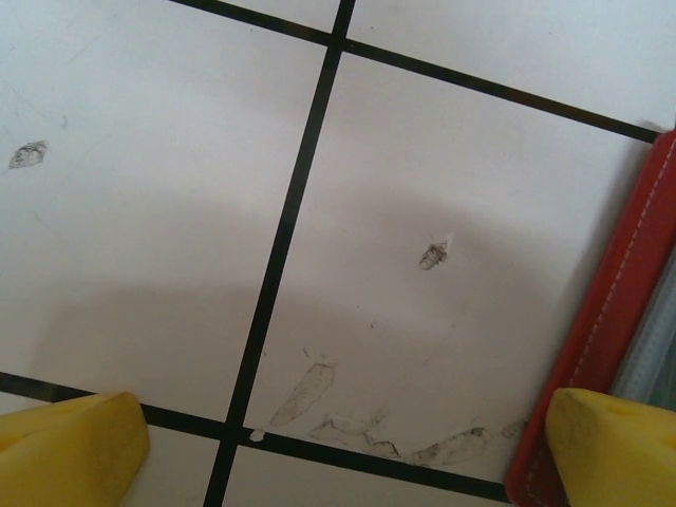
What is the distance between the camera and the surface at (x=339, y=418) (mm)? roughly 97 millimeters
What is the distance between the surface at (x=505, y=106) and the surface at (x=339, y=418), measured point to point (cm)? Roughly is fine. roughly 9 centimeters
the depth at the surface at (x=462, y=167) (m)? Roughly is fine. roughly 0.11 meters
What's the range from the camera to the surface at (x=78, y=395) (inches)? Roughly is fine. roughly 4 inches
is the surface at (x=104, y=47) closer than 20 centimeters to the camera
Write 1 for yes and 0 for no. 1
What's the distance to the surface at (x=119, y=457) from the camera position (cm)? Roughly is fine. roughly 9 centimeters
